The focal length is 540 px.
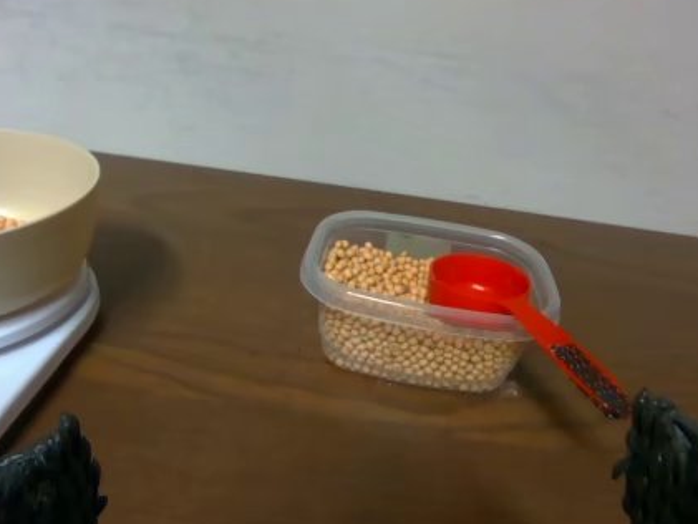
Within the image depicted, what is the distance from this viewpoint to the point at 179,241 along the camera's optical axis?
18.70 inches

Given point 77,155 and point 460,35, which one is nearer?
point 77,155

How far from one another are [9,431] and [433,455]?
23.2 cm

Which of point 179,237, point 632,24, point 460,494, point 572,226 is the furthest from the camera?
point 572,226

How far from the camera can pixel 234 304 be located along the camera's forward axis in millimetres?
405

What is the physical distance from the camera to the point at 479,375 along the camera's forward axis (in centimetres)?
33.6

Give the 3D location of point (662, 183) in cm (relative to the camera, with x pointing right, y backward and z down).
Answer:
(34.9, -59.8, -8.8)

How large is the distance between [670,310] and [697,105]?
0.235m

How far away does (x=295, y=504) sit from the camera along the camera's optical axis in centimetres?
26.8

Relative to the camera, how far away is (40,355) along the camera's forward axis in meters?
0.304

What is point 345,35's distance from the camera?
1.778 ft

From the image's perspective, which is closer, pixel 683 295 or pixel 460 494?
pixel 460 494

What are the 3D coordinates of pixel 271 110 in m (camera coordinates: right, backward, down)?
(-0.084, -0.584, -0.164)

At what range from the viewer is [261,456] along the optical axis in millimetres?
290

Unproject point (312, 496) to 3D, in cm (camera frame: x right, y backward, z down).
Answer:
(-1.9, -27.3, 12.0)

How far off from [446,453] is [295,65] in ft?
1.370

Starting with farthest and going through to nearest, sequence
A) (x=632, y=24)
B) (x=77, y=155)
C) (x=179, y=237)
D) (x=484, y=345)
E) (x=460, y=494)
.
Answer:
(x=632, y=24) > (x=179, y=237) > (x=77, y=155) > (x=484, y=345) > (x=460, y=494)

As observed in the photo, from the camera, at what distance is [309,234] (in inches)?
20.11

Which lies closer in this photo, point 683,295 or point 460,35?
point 683,295

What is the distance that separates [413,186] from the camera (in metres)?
0.618

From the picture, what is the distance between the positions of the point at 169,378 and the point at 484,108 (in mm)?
419

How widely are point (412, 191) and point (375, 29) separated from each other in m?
0.178

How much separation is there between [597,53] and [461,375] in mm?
386
